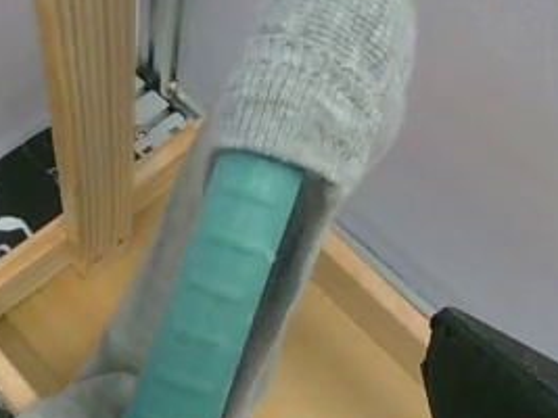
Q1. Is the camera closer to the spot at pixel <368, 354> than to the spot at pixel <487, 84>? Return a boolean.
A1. False

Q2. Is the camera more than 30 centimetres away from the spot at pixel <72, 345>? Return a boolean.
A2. True

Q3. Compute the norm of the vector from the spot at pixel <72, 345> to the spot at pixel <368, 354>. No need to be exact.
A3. 21 centimetres.

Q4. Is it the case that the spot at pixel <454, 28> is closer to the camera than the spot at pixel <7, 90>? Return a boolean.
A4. True

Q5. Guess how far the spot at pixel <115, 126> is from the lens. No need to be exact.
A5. 45 centimetres.

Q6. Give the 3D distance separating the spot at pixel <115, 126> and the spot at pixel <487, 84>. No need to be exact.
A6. 21 centimetres.

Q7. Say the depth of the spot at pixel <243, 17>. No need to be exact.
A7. 59 centimetres.

